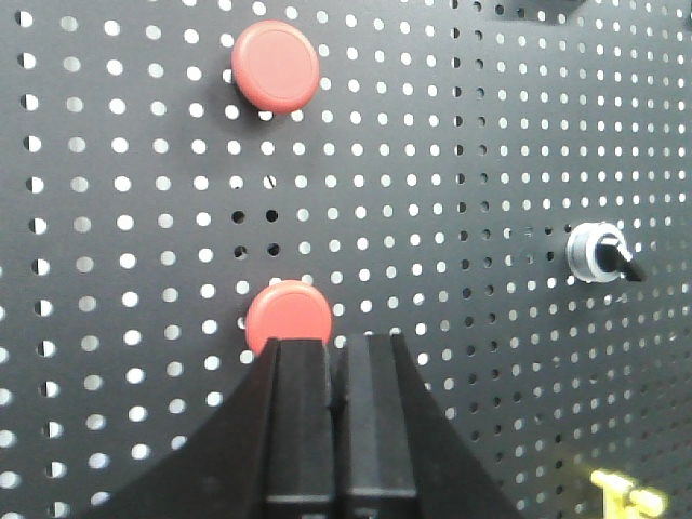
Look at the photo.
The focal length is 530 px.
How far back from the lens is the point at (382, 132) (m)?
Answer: Roughly 0.275 m.
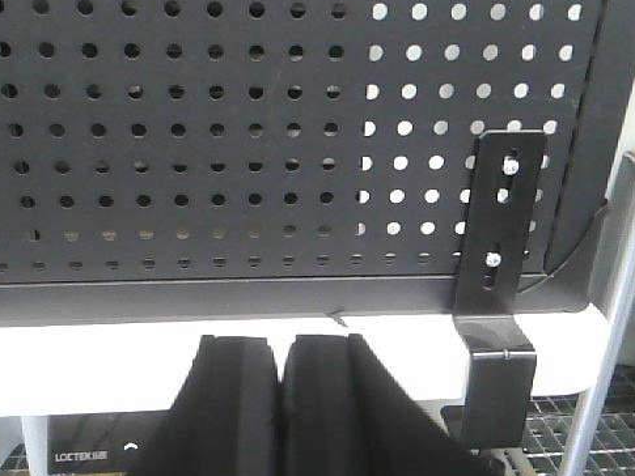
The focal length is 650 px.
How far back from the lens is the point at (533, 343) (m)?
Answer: Roughly 0.320 m.
